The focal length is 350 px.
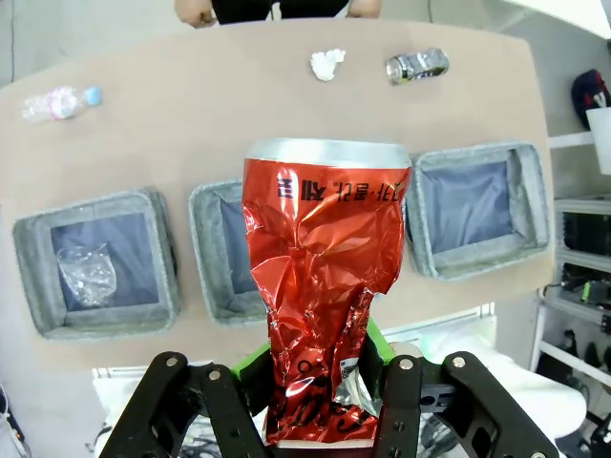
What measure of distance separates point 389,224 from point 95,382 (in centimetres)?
90.3

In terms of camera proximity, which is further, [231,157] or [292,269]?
[231,157]

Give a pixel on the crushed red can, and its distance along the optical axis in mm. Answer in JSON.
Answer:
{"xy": [320, 287], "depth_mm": 97}

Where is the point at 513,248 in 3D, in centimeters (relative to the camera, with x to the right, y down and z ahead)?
(43.3, 3.0, 64.3)

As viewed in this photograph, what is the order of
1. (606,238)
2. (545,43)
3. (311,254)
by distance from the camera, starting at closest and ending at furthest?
(311,254), (606,238), (545,43)

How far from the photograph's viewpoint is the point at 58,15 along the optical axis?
114.5cm

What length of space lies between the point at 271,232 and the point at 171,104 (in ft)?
1.775

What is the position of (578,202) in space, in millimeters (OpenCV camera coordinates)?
(1397, -164, 1398)

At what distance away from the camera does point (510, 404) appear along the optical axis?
3.21 inches

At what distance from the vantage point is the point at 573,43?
153.7cm

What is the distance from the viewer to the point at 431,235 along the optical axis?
62.1cm

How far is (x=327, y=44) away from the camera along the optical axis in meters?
0.563

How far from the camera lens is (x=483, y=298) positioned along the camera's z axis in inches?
26.26

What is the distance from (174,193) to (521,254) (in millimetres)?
666

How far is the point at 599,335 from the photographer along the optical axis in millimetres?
1794

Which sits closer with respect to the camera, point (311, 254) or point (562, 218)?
point (311, 254)

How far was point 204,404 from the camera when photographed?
0.302ft

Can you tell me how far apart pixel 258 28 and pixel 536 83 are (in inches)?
25.08
